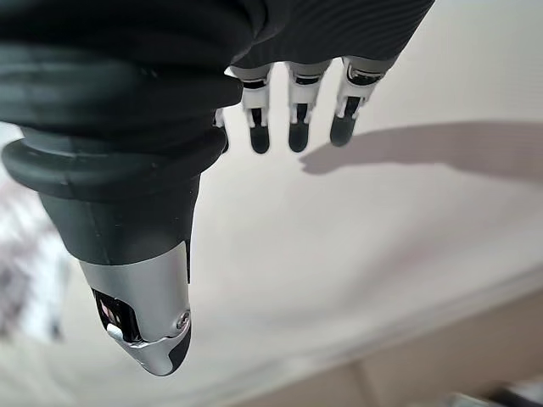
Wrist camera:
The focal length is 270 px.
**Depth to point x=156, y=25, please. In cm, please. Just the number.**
4.0

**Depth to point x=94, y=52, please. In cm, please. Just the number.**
3.9

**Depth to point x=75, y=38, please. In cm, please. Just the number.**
3.8

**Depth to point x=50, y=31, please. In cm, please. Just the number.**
3.7

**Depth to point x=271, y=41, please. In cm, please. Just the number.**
8.0

